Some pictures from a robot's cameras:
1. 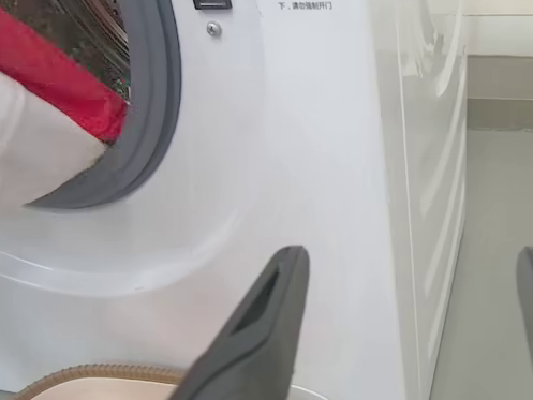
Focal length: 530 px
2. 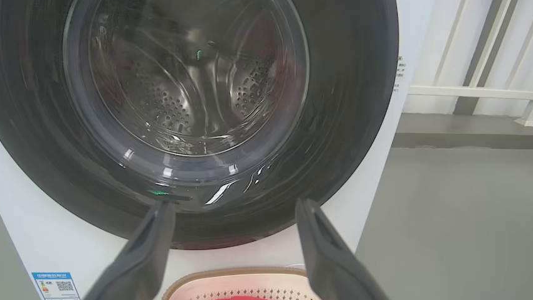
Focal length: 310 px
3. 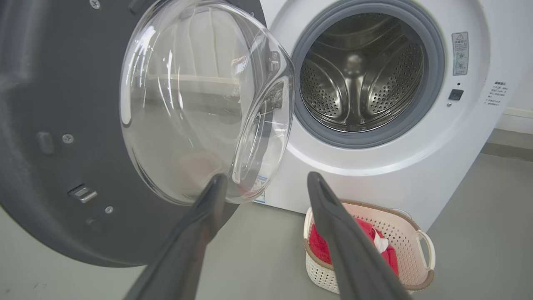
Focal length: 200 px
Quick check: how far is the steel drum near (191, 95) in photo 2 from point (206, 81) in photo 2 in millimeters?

31

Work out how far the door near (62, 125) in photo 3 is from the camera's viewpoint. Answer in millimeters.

135

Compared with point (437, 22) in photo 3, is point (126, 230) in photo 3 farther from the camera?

No.

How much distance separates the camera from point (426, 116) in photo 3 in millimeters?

446

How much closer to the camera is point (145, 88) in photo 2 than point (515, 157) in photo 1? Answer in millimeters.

497

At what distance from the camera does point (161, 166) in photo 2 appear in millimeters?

451

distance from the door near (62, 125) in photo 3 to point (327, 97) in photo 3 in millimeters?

802

